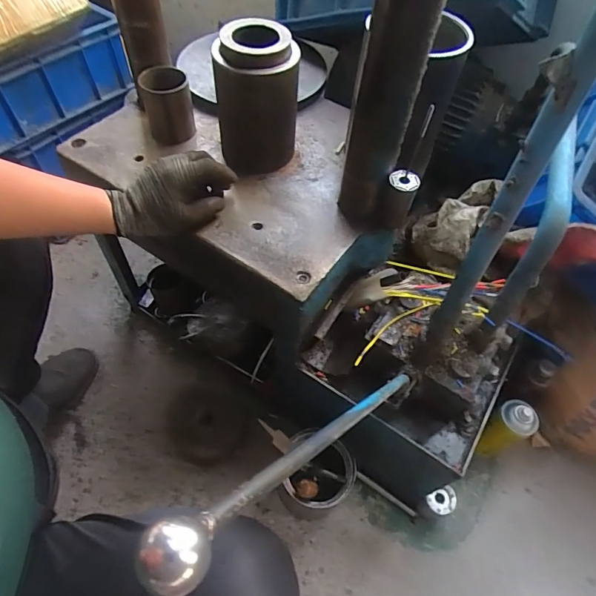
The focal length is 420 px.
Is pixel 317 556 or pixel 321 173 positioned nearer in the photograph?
pixel 321 173

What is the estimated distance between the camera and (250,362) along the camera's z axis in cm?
87.5

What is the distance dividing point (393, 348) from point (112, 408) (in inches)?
23.75

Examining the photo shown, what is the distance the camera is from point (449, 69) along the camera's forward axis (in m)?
0.518

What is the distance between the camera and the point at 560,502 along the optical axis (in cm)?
80.3

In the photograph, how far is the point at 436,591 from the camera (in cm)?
71.7

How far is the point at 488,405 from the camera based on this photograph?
636 mm

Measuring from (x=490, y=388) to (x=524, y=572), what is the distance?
37.0 cm

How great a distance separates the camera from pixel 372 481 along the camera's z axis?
0.788 metres

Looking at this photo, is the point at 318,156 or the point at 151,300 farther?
the point at 151,300

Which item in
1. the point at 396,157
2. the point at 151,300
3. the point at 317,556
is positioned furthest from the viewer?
the point at 151,300

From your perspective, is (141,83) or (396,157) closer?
(396,157)

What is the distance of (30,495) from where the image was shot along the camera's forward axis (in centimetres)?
36.3

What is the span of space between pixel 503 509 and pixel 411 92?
2.482 feet

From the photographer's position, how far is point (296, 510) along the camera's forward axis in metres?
0.765

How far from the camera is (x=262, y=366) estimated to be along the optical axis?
875 millimetres

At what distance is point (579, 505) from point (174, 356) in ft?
2.820

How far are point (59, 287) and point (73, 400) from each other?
31.5 centimetres

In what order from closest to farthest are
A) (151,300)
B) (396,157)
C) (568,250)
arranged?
(396,157)
(568,250)
(151,300)

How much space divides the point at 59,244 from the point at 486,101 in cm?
102.7

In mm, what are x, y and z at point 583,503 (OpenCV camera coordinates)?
(544, 392, 802)

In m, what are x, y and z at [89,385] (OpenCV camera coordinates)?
(-0.434, 0.183, 0.874)

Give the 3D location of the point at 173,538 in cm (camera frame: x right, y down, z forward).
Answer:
(-4.9, 9.4, 16.5)
